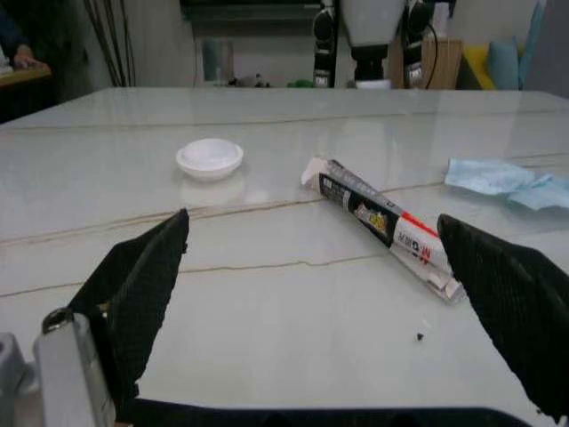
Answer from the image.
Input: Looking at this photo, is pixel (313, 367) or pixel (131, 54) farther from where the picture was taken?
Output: It's pixel (131, 54).
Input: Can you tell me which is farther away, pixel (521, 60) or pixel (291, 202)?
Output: It would be pixel (521, 60).
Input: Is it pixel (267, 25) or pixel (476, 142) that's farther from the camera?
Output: Pixel (267, 25) sits farther back.
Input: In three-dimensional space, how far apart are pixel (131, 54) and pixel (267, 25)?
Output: Looks like 1.13 m.
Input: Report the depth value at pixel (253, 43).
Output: Estimated at 2.35 m.
